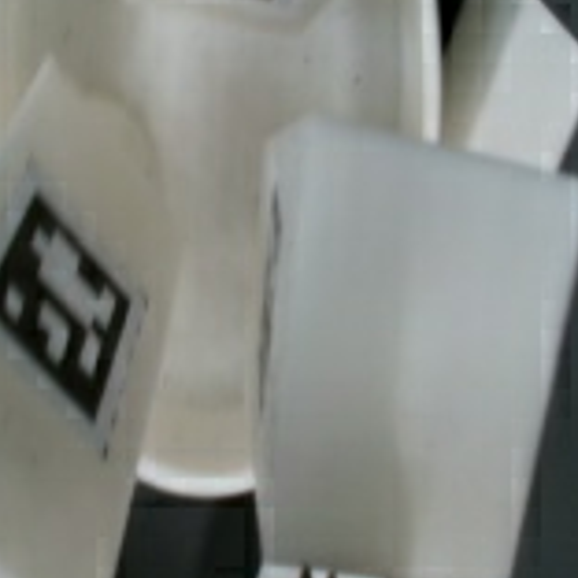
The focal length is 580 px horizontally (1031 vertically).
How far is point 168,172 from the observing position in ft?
0.500

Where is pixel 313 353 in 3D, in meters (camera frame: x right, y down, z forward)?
(0.003, 0.005, 0.075)

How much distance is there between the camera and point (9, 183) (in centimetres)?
10.3

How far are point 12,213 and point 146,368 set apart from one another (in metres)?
0.028

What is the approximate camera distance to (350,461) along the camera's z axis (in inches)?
3.07

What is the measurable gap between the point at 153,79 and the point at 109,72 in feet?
0.035

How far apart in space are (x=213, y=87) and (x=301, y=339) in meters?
0.085

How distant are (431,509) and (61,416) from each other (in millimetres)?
58

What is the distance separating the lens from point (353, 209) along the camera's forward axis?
0.072 meters

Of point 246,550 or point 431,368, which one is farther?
point 246,550

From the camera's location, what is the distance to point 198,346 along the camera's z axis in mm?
164

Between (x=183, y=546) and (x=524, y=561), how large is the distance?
0.115 m

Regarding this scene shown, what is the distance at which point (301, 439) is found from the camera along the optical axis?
0.251ft

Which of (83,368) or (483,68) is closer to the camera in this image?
(83,368)

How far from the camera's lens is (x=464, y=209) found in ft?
0.236

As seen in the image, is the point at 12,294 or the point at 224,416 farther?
the point at 224,416

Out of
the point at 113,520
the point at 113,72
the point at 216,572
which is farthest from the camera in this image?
the point at 216,572

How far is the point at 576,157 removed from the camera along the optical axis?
0.556 ft

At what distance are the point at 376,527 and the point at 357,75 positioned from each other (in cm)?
8.4

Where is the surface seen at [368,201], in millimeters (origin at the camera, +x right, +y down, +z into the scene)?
(10, -6, 72)

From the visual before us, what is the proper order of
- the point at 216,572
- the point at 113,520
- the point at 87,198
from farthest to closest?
the point at 216,572 → the point at 87,198 → the point at 113,520

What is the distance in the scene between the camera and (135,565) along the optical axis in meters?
0.186

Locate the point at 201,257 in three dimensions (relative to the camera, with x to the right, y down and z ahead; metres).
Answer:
(-0.024, -0.005, 0.159)
